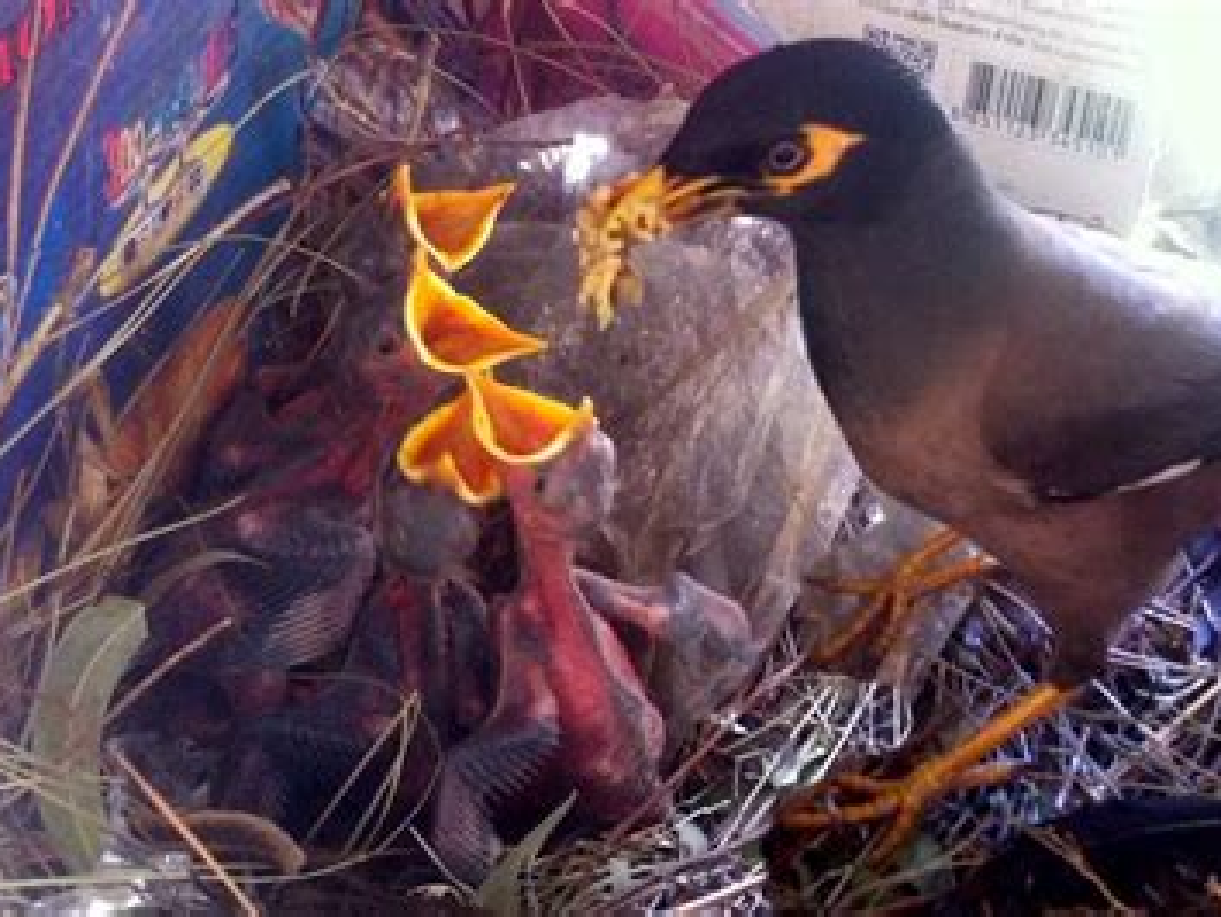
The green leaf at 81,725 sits 55 cm from the camera.
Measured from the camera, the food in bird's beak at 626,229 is 51 cm away.
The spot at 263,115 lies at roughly 64 cm from the camera.
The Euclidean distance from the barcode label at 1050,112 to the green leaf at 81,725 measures 19 cm.
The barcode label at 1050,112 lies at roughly 56 cm from the camera.
